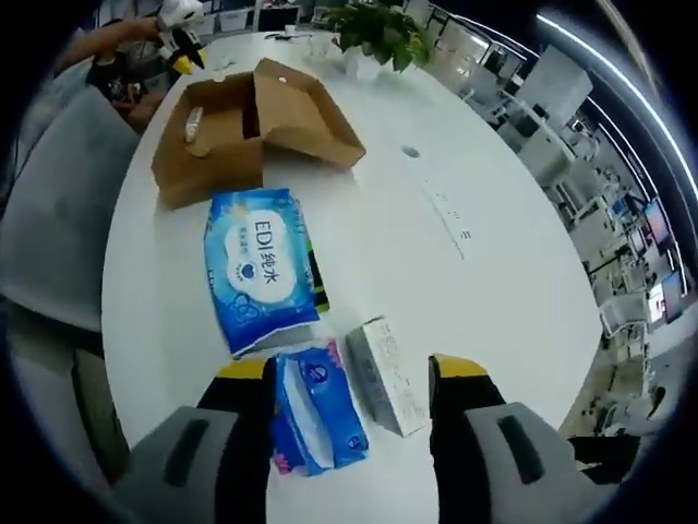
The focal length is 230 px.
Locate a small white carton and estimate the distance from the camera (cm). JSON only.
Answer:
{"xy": [387, 377], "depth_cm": 18.0}

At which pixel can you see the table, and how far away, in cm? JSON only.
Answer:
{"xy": [458, 142], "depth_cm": 53.6}

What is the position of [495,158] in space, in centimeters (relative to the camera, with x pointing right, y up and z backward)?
(46.0, 31.3, -57.0)

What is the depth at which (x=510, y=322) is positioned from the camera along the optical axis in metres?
0.309

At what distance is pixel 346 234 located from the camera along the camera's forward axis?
0.312 meters

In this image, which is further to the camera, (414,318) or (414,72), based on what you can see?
(414,72)

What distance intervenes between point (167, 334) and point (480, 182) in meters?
0.650

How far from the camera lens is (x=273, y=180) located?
1.071 ft

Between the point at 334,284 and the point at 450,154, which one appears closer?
the point at 334,284

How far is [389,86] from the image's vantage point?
0.630 m

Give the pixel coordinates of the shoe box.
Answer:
[251,126]

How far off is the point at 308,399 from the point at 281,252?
0.499 feet

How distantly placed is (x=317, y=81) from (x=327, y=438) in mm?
630

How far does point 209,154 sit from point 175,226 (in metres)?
0.118

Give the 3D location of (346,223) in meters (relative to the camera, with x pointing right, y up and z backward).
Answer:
(-0.005, 0.049, -0.320)

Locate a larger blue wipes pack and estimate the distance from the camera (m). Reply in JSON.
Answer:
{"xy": [260, 268], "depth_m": 0.230}

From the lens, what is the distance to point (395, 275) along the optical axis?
0.300 m

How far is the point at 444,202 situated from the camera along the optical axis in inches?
15.43

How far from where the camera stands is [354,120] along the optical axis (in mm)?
455

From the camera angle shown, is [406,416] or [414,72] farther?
[414,72]

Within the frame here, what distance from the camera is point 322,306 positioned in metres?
0.256

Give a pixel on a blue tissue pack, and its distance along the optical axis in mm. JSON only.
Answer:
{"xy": [316, 409], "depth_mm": 157}
